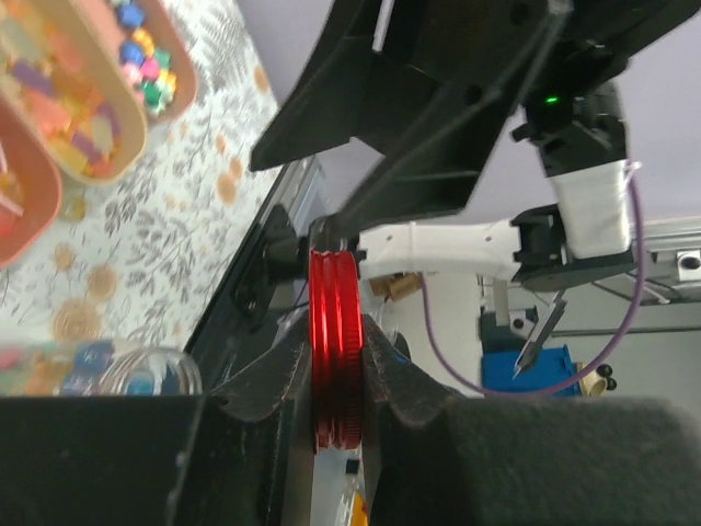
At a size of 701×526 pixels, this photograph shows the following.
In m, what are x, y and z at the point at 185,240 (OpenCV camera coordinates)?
(-0.167, -0.028, 0.459)

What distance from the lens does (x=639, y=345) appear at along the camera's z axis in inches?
103.47

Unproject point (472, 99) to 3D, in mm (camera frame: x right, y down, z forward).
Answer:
(54, -70, 177)

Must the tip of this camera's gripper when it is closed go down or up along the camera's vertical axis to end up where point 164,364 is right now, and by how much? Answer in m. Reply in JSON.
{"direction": "down", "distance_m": 0.039}

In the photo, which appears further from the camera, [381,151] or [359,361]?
[381,151]

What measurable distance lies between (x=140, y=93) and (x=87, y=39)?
0.066 meters

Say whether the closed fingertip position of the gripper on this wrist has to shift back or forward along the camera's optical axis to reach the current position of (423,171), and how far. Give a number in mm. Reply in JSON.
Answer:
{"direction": "forward", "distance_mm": 46}

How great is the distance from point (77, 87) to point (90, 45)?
33 mm

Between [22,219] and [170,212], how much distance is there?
165 millimetres

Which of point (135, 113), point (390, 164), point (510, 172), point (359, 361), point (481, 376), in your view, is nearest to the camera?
point (359, 361)

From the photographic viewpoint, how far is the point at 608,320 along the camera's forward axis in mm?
2889

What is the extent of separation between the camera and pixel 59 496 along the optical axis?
29 millimetres

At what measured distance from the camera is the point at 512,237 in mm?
506

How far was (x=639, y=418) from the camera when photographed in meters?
0.033

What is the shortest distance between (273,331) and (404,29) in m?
0.473

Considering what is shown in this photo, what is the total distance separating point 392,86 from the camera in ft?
0.744

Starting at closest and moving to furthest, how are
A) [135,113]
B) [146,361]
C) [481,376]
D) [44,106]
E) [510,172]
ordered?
[146,361] → [44,106] → [135,113] → [510,172] → [481,376]

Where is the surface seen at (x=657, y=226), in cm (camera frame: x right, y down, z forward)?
(56.1, -7.2, 75.5)

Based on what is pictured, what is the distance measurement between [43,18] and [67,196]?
0.425 ft

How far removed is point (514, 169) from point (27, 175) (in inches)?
27.67

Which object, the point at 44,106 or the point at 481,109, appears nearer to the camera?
the point at 481,109

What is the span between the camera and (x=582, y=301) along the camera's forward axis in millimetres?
3016

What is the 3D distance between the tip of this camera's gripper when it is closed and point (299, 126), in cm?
11.2

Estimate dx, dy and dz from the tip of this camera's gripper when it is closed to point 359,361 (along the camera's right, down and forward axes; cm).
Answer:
(0.6, 0.5, -4.3)

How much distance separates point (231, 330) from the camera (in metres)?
0.521

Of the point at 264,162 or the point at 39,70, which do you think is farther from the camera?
the point at 39,70

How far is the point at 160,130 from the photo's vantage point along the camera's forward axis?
0.438 m
